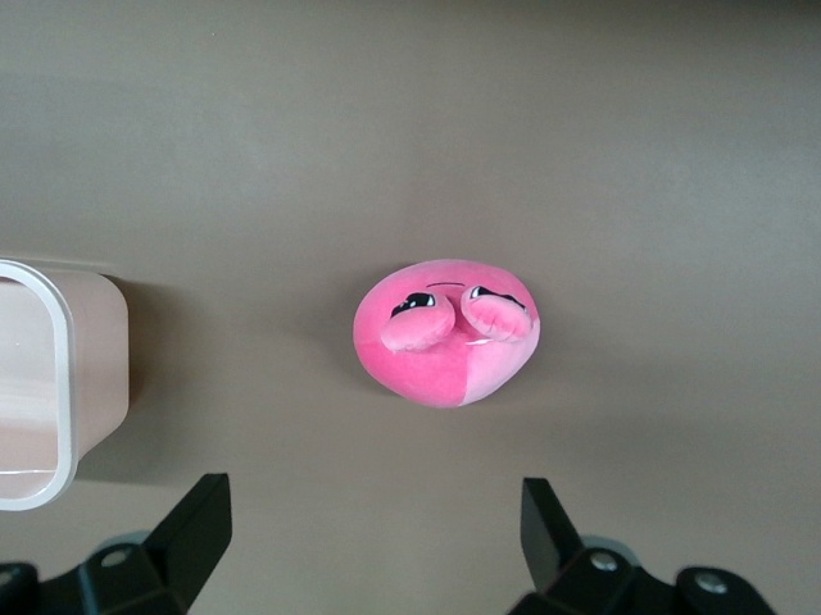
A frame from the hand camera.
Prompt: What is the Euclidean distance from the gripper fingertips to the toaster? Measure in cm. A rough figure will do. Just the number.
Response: Can't see any toaster

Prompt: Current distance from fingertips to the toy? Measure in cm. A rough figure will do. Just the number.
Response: 26

